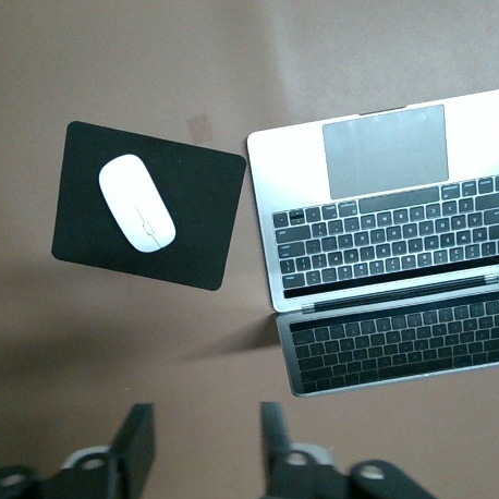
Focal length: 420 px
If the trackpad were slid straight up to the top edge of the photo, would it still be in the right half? yes
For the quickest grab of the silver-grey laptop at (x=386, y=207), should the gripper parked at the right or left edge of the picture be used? right
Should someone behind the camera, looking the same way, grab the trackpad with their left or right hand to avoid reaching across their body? right
